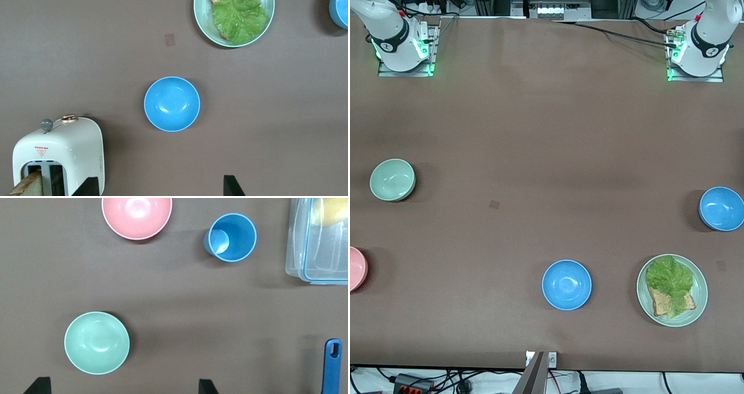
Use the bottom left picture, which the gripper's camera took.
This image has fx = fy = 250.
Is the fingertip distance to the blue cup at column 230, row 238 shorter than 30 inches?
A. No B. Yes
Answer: B
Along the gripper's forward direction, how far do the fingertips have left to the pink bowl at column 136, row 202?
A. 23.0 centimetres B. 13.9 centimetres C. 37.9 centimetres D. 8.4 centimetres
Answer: C
